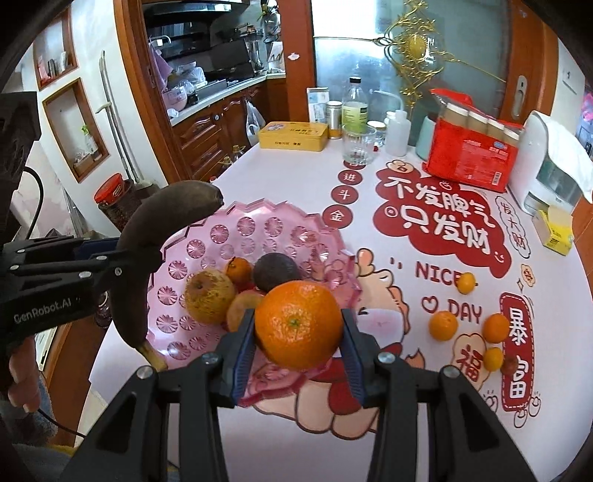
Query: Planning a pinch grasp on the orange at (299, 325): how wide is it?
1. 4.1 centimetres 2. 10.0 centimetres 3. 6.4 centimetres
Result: 1
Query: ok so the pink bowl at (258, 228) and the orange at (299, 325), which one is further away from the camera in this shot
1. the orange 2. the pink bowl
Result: 2
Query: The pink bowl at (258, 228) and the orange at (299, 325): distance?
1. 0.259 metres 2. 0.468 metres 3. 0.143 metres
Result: 1
